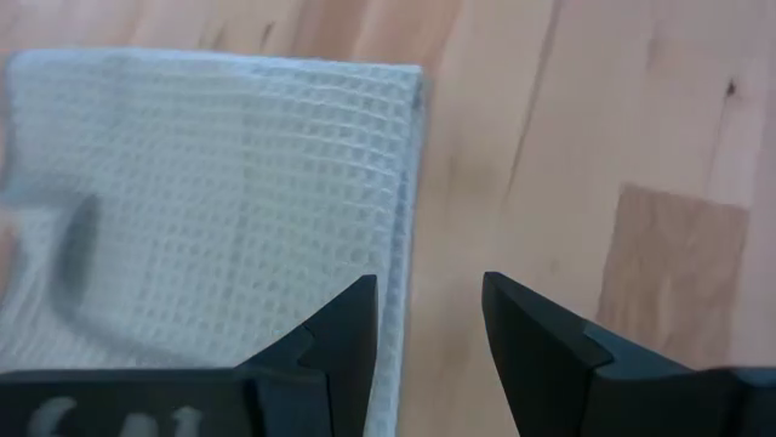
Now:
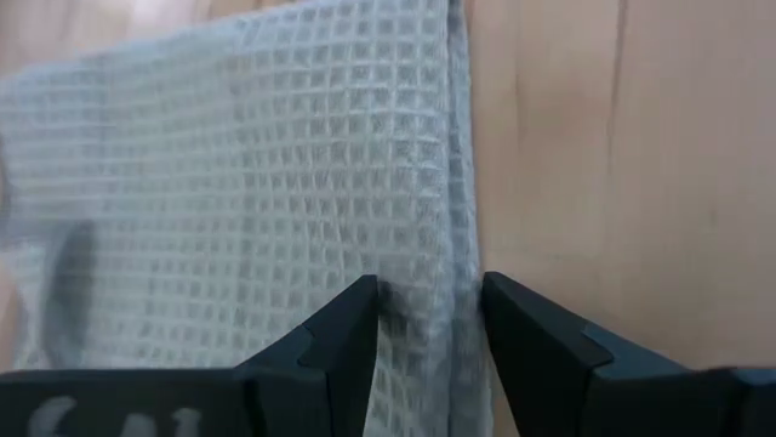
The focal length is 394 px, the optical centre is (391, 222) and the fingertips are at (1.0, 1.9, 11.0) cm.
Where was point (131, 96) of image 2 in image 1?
[147, 99]
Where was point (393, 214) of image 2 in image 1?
[353, 237]
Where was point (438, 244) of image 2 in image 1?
[381, 262]
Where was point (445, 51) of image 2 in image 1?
[407, 131]
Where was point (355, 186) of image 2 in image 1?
[329, 212]
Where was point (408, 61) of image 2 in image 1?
[380, 133]
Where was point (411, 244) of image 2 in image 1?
[363, 259]
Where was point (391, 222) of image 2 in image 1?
[351, 242]
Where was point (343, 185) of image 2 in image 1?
[321, 210]
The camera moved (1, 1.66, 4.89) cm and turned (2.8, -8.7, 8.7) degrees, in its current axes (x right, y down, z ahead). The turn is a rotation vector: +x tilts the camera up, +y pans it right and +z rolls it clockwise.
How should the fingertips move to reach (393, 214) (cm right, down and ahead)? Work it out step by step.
In image 1: (353, 237)
Lens distortion: small
Without the rotation = (353, 237) rotated by (-2.8, 8.7, -8.7) degrees = (417, 257)
Parallax in y = 257 - 214 = 43 px
Pixels from centre = 257 - 222 = 35 px
Depth = (focal length × move down - pixels from centre × move ahead) / parallax = (394 × 1.66 - 35 × 4.89) / 43 = (654.04 - 171.15) / 43 = 482.89 / 43 = 11.2 cm
Right of the camera = (x - centre x) × depth / focal length = (393 - 391) × 11.2 / 394 = 0.1 cm
Down from the camera = (y - centre y) × depth / focal length = (214 - 222) × 11.2 / 394 = -0.2 cm
Offset = (right, down, depth) - fingertips = (0.1, -0.2, 11.2) - (1.0, 1.9, 11.0) = (-0.9, -2.1, 0.2) cm
Between the fingers? no
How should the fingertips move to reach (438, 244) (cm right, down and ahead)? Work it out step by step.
In image 1: (381, 262)
Lens distortion: small
Without the rotation = (381, 262) rotated by (-2.8, 8.7, -8.7) degrees = (449, 278)
Parallax in y = 278 - 244 = 34 px
Pixels from centre = 278 - 222 = 56 px
Depth = (focal length × move down - pixels from centre × move ahead) / parallax = (394 × 1.66 - 56 × 4.89) / 34 = (654.04 - 273.84) / 34 = 380.2 / 34 = 11.2 cm
Right of the camera = (x - centre x) × depth / focal length = (438 - 391) × 11.2 / 394 = 1.3 cm
Down from the camera = (y - centre y) × depth / focal length = (244 - 222) × 11.2 / 394 = 0.6 cm
Offset = (right, down, depth) - fingertips = (1.3, 0.6, 11.2) - (1.0, 1.9, 11.0) = (0.3, -1.3, 0.2) cm
Between the fingers? maybe
